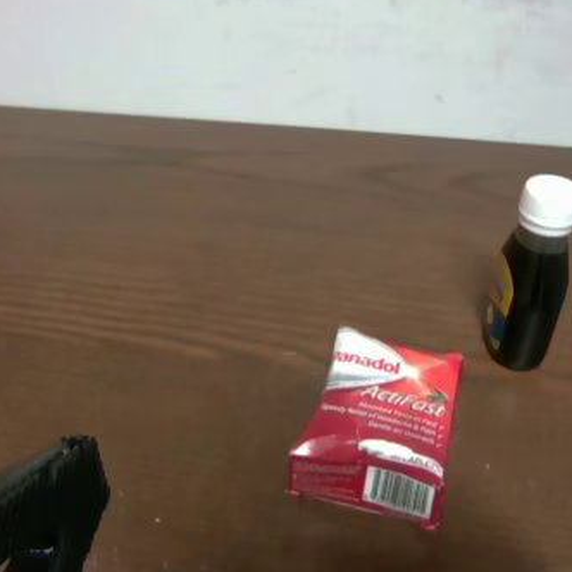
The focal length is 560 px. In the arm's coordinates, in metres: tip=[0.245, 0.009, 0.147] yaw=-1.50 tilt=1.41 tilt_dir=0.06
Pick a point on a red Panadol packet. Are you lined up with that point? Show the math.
Red Panadol packet: at (369, 453)
Going straight down, the gripper lands: below the image
Gap right in the image ≈ 0.013 m
Gap up in the image ≈ 0.091 m
Image right, in the arm's axes = (cos(yaw), sin(yaw)) = (cos(-1.50), sin(-1.50)) = (0.071, -0.997)
Image up, in the arm's axes = (-sin(yaw), cos(yaw)) = (0.997, 0.071)
Move = gap right × image right + gap up × image up = 0.013 × (0.071, -0.997) + 0.091 × (0.997, 0.071) = (0.092, -0.006) m
Target = tip + move = (0.245, 0.009) + (0.092, -0.006) = (0.337, 0.003) m
Distance to move = √(0.092² + (-0.006)²) = 0.092 m
Lined up (within 0.02 m)? 0.092 ≥ 0.02, so no
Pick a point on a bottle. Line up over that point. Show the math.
Bottle: at (526, 298)
Going straight down, the gripper lands: below the image
Gap right in the image ≈ 0.096 m
Gap up in the image ≈ 0.173 m
Image right, in the arm's axes = (cos(yaw), sin(yaw)) = (cos(-1.50), sin(-1.50)) = (0.071, -0.997)
Image up, in the arm's axes = (-sin(yaw), cos(yaw)) = (0.997, 0.071)
Move = gap right × image right + gap up × image up = 0.096 × (0.071, -0.997) + 0.173 × (0.997, 0.071) = (0.179, -0.083) m
Target = tip + move = (0.245, 0.009) + (0.179, -0.083) = (0.424, -0.074) m
Distance to move = √(0.179² + (-0.083)²) = 0.197 m
Already lined up (within 0.02 m)? 0.197 ≥ 0.02, so no
